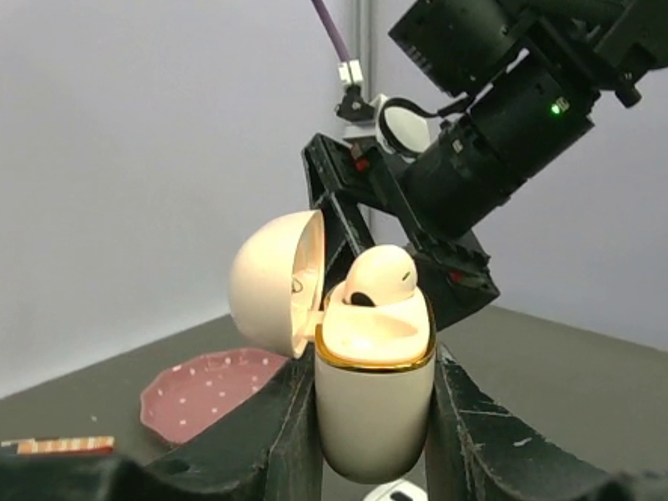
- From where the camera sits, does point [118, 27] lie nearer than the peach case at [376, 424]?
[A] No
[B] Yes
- A
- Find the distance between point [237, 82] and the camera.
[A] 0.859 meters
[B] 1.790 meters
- A
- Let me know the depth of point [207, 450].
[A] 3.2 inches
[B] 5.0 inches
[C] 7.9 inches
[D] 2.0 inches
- A
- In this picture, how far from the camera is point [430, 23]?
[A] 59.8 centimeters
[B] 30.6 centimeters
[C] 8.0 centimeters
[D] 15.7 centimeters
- B
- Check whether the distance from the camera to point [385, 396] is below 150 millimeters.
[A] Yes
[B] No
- A
